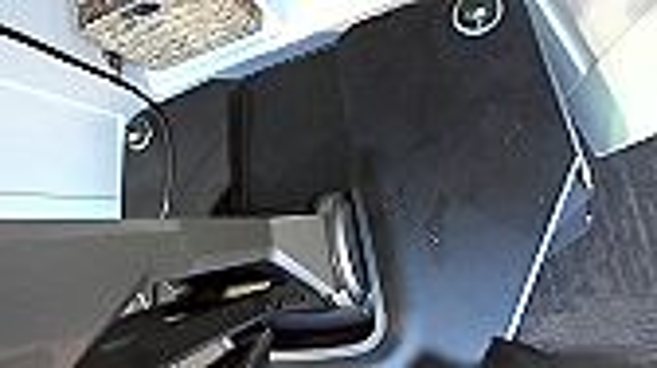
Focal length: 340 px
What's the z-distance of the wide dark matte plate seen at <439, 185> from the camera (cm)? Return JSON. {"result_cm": 38.5}
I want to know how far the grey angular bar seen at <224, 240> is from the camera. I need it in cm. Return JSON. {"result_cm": 21.2}
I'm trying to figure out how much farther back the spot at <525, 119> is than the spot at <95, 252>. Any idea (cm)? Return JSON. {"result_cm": 22.9}
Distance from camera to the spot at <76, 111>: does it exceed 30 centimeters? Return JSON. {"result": true}
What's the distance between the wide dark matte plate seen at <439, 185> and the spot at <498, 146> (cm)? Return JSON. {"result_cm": 7.4}
